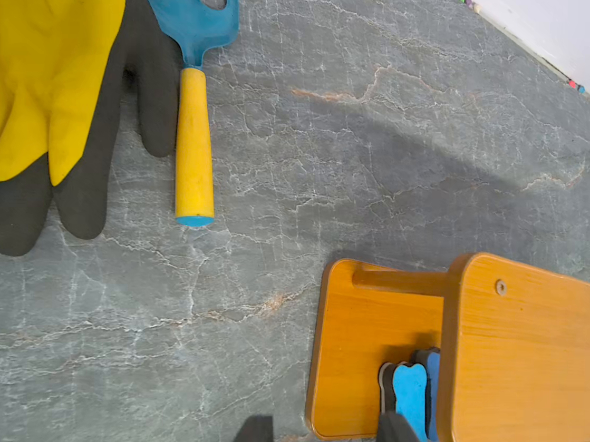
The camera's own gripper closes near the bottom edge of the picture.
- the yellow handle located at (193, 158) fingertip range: 0.191 m
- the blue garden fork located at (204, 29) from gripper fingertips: 0.265 m
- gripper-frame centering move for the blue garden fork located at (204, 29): left by 0.083 m and up by 0.095 m
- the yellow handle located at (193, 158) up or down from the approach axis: up
